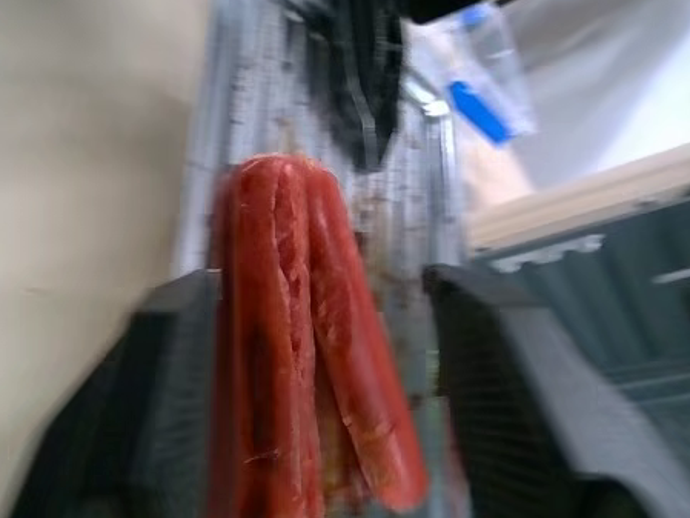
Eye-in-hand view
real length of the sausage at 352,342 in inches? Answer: 2.7
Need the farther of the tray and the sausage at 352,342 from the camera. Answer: tray
